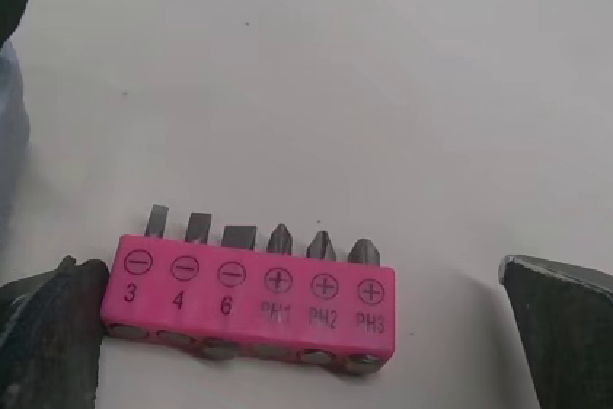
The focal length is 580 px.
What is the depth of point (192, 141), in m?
0.118
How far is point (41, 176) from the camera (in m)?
0.109
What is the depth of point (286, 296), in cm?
9.3
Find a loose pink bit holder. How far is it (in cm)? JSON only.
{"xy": [255, 307], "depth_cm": 9.2}
